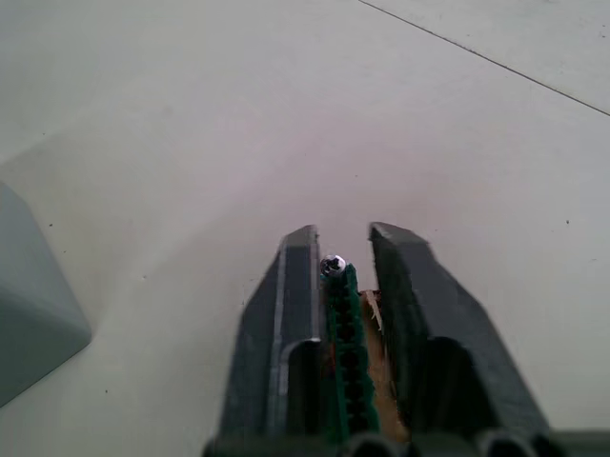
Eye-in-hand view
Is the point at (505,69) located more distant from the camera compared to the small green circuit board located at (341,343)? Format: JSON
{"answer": true}
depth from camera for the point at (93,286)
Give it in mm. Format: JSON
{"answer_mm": 126}
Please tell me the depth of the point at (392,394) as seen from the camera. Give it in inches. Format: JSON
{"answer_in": 3.3}
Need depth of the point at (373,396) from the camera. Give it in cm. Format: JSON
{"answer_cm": 8.1}
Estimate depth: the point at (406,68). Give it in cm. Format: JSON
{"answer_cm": 17.7}
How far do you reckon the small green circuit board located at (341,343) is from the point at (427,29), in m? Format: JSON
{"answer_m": 0.177}
